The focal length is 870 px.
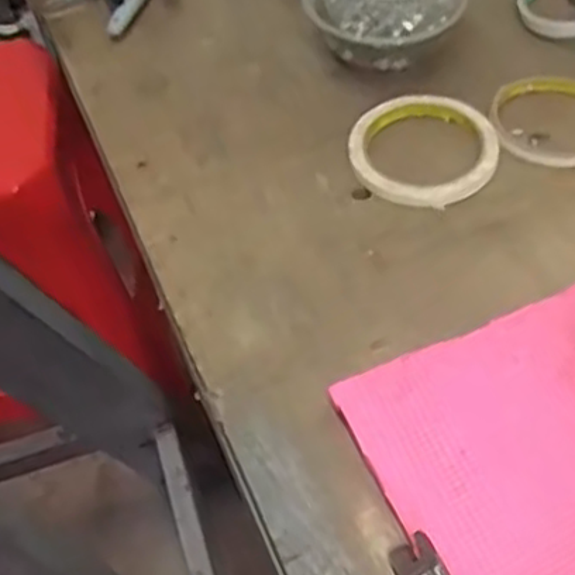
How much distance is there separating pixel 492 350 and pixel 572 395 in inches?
1.94

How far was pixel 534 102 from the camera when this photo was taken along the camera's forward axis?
59.4 cm

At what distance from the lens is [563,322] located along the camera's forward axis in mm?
463

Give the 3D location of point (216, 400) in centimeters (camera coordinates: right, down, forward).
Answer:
(-3.7, 6.2, 47.4)

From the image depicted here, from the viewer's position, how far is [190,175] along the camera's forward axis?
589 mm

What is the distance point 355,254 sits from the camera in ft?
1.741

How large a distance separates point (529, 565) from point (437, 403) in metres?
0.094

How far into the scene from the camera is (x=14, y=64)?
1048mm

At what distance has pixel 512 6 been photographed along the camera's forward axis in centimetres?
64.7

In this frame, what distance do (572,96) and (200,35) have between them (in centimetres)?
28.9

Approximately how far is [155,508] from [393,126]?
2.652 ft

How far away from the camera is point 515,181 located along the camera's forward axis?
54.4cm

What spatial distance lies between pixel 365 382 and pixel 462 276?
0.096 metres

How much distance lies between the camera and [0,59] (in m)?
1.064

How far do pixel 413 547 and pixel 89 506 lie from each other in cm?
93.3

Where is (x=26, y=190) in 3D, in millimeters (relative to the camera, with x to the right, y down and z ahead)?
(-281, -104, 1005)

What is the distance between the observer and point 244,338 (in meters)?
0.499

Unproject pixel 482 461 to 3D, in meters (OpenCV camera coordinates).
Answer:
(0.097, 0.087, 0.418)
